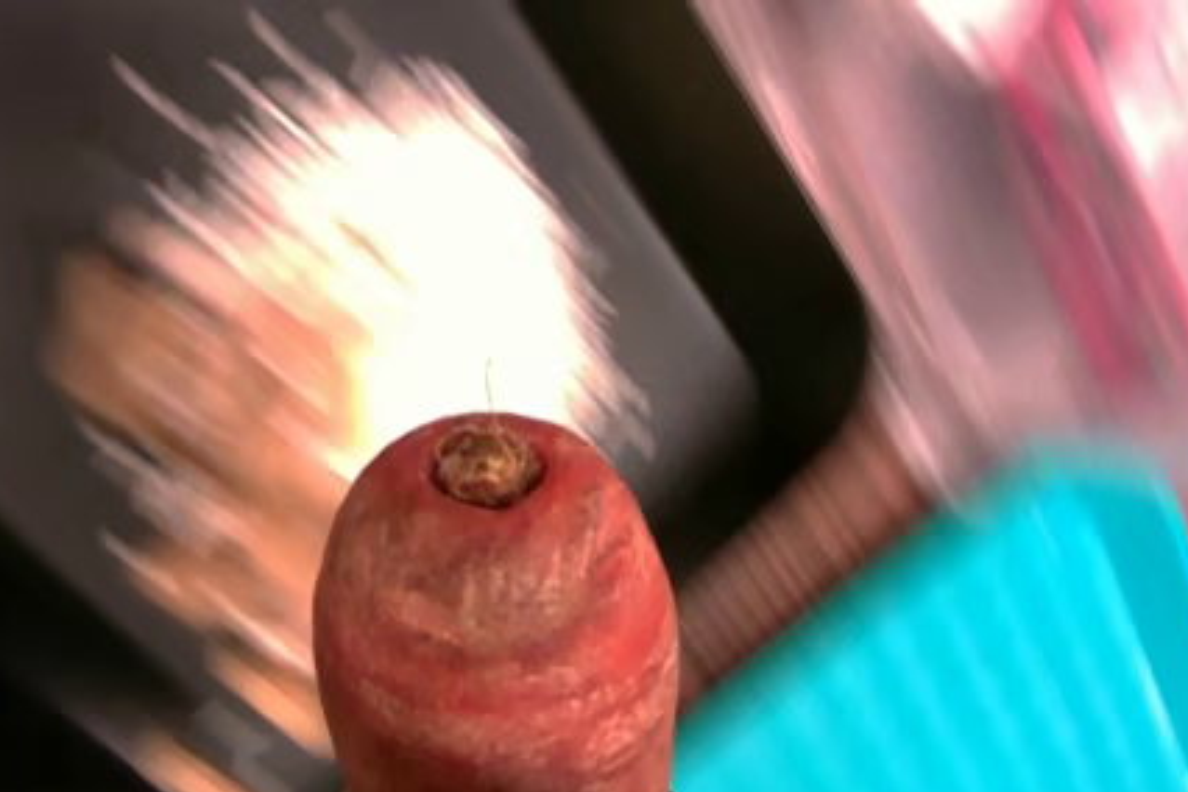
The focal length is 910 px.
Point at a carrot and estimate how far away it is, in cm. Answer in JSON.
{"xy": [492, 584], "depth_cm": 6.3}
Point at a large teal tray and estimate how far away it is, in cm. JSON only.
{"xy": [974, 785], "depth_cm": 27.3}
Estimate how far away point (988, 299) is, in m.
0.232
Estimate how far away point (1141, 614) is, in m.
0.284
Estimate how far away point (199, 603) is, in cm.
19.1
